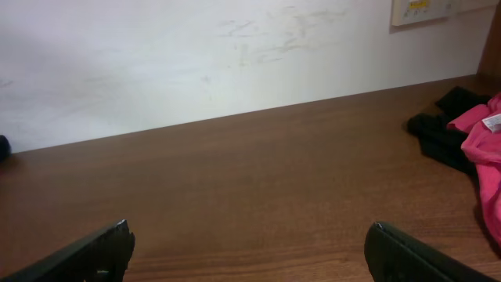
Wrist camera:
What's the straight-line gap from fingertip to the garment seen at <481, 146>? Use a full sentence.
The separation between the fingertips and the garment seen at <481, 146> measures 39.8 centimetres.
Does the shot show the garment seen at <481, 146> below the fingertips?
No.
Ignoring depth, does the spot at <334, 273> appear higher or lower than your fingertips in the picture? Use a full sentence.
In the picture, the spot at <334, 273> appears lower than the fingertips.
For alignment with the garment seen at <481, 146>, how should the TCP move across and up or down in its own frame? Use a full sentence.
The sideways and vertical offset from the gripper's axis to the garment seen at <481, 146> is 31.2 centimetres right and 7.7 centimetres down.
